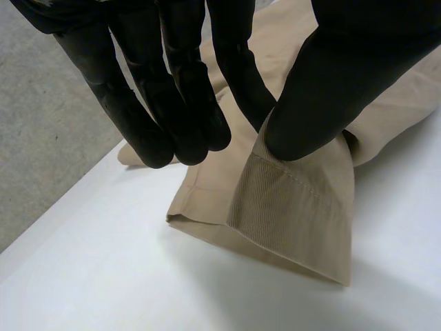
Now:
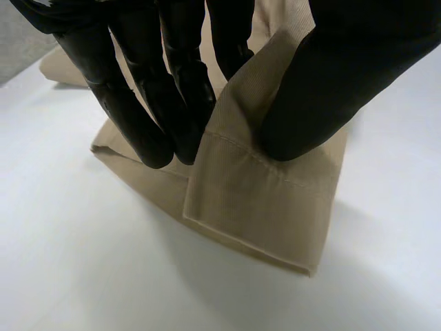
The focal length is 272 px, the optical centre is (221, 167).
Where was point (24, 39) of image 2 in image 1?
[108, 130]
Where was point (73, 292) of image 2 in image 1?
out of view
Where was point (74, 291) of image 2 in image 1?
out of view
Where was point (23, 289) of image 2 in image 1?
out of view
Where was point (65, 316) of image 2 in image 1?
out of view
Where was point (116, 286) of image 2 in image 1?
out of view
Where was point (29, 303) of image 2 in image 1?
out of view
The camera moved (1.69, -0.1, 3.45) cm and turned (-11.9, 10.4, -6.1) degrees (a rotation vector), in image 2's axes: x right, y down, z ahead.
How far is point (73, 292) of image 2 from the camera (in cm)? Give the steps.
Match in image 1: out of view, so can't triangulate
Depth ≈ 16.1 cm
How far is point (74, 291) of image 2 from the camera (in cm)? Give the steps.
Match in image 1: out of view, so can't triangulate
Depth ≈ 16.1 cm
